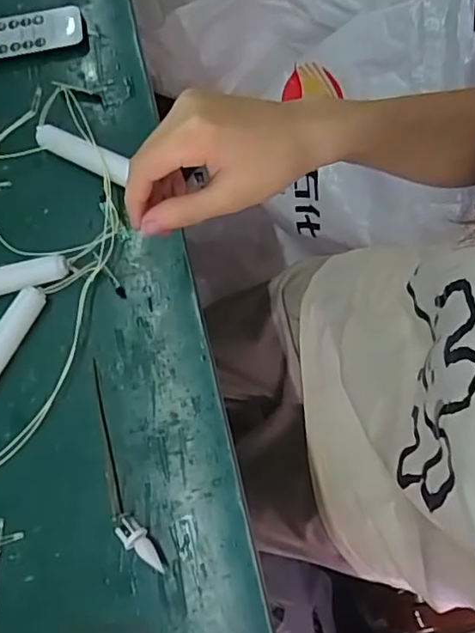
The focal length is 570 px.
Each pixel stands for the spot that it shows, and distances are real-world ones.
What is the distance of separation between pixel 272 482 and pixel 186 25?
0.54 m

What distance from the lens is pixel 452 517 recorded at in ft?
1.11

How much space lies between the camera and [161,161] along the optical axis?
30.4 centimetres

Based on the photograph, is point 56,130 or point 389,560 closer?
point 56,130

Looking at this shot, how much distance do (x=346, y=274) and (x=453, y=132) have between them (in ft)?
0.83

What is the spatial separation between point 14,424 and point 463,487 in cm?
28.1

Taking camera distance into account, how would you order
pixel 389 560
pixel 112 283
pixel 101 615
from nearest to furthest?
pixel 101 615
pixel 112 283
pixel 389 560

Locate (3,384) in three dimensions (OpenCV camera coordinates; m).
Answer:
(-0.153, 0.044, 0.387)

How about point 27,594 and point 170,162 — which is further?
point 27,594

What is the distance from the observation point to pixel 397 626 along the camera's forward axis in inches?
25.89

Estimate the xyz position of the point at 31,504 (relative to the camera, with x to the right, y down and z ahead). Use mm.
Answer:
(-127, 116, 366)

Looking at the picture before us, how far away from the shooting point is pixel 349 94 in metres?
0.64

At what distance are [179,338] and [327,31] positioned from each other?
48.6 cm

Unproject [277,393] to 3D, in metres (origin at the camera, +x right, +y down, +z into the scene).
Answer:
(0.047, 0.089, 0.660)

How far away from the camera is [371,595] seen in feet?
2.25

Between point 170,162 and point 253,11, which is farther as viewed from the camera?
point 253,11

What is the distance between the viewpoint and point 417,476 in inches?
16.23

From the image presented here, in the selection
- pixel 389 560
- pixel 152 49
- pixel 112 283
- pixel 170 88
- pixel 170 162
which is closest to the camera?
pixel 170 162

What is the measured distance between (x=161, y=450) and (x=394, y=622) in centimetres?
45.8

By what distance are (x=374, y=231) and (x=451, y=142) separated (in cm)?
31.5

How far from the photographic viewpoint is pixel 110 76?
44.9 centimetres

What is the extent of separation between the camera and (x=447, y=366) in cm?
36.0

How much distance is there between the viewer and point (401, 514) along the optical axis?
546 millimetres
